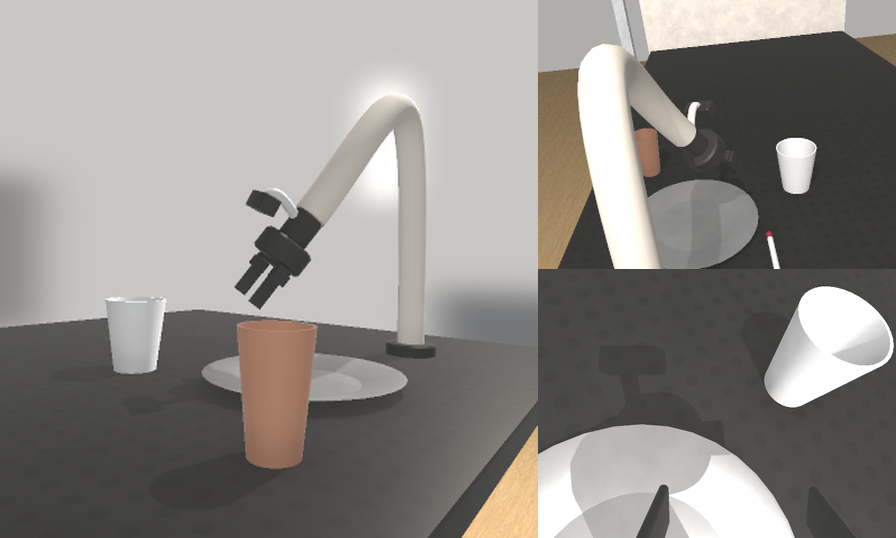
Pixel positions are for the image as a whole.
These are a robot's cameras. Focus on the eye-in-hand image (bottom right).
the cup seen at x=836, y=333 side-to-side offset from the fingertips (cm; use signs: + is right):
11.0
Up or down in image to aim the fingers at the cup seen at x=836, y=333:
up
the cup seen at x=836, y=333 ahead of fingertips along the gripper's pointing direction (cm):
15.0
